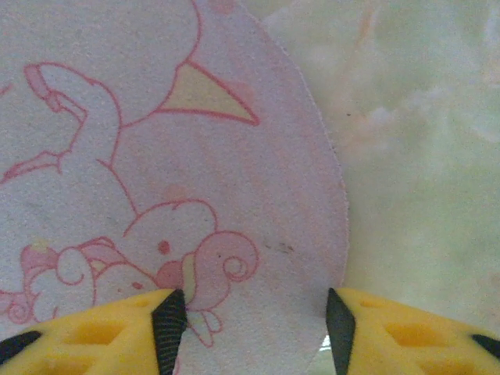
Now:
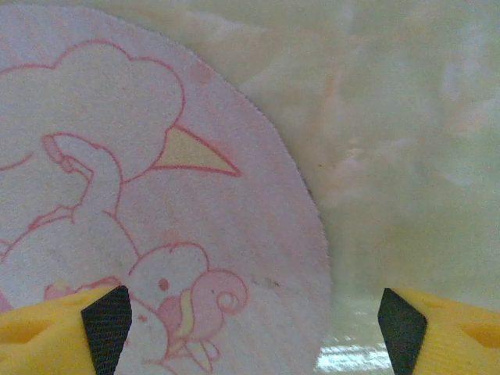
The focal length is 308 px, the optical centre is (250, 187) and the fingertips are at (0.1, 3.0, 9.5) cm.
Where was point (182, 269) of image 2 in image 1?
[186, 230]
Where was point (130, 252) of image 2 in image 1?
[126, 209]
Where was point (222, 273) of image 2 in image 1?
[231, 235]
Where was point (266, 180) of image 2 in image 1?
[287, 131]
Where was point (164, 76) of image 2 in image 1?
[178, 2]
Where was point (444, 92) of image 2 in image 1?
[484, 39]
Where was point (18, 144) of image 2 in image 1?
out of view
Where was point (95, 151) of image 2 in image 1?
[90, 87]
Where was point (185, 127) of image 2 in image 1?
[199, 64]
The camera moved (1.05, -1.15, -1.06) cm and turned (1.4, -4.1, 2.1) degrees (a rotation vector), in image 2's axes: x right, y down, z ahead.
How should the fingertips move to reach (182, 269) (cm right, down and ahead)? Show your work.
Same point in image 1: (186, 230)
Lens distortion: small
Without the rotation = (186, 230) rotated by (-1.4, 4.1, -2.1) degrees = (210, 239)
Disparity in y = 239 - 269 = -30 px
Pixels from centre = 239 - 187 = 52 px
Depth = (focal length * move down - pixels from centre * move ahead) / disparity = (308 * (-1.15) - 52 * (-1.06)) / (-30) = (-354.2 - (-55.12)) / (-30) = -299.08 / (-30) = 10.0 cm
Right of the camera = (x - centre x) * depth / focal length = (182 - 250) * 10.0 / 308 = -2.2 cm
Down from the camera = (y - centre y) * depth / focal length = (269 - 187) * 10.0 / 308 = 2.7 cm
Offset = (right, down, depth) - fingertips = (-2.2, 2.7, 10.0) - (0.1, 3.0, 9.5) = (-2.3, -0.3, 0.5) cm
Would closing now pinch that exact spot? maybe
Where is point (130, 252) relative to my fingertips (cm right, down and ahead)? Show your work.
Same point in image 1: (126, 209)
Lens distortion: small
Without the rotation = (126, 209) rotated by (-1.4, 4.1, -2.1) degrees = (152, 220)
Disparity in y = 220 - 252 = -32 px
Pixels from centre = 220 - 187 = 33 px
Depth = (focal length * move down - pixels from centre * move ahead) / disparity = (308 * (-1.15) - 33 * (-1.06)) / (-32) = (-354.2 - (-34.98)) / (-32) = -319.22 / (-32) = 10.0 cm
Right of the camera = (x - centre x) * depth / focal length = (130 - 250) * 10.0 / 308 = -3.9 cm
Down from the camera = (y - centre y) * depth / focal length = (252 - 187) * 10.0 / 308 = 2.1 cm
Offset = (right, down, depth) - fingertips = (-3.9, 2.1, 10.0) - (0.1, 3.0, 9.5) = (-4.0, -0.9, 0.5) cm
Would closing now pinch that exact spot? maybe
